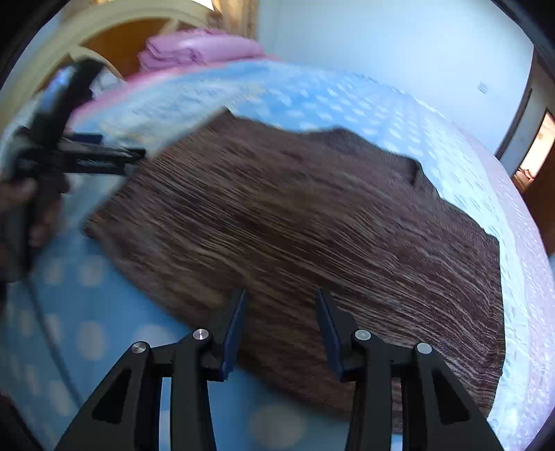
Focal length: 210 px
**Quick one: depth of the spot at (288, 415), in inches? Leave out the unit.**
3.5

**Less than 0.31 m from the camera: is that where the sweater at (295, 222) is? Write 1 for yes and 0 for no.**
1

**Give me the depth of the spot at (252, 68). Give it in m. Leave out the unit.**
0.655

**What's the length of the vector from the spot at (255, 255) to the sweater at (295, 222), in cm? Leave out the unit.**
4.4

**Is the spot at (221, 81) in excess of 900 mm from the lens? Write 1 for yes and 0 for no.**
0

